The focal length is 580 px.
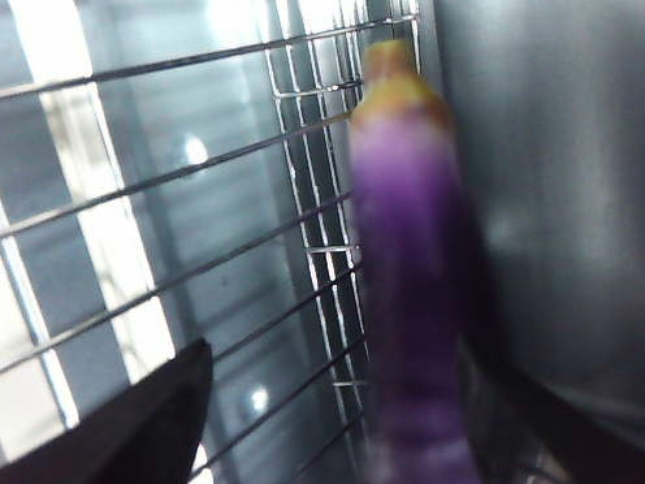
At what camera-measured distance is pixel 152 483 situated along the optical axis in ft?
0.31

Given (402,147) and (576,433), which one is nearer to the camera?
(576,433)

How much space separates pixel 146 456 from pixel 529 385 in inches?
2.44

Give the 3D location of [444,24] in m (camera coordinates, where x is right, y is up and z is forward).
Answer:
(0.051, 0.091, 0.241)

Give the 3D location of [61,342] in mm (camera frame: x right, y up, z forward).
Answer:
(-81, -31, 185)

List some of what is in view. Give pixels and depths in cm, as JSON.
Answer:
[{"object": "eggplant", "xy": [414, 297], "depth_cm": 18.6}]

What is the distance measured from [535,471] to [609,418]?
0.20m

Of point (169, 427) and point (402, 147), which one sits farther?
point (402, 147)

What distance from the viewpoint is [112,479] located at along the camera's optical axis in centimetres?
8.1

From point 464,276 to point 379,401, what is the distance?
50 mm

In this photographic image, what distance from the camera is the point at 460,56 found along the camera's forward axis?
24.0cm

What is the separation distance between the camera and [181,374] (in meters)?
0.11

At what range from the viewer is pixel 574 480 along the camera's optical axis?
0.07 metres

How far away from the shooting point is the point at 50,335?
0.18 m

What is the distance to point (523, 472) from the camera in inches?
3.57

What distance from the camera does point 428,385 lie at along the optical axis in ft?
0.59

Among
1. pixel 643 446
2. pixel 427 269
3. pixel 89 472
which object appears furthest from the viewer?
pixel 643 446
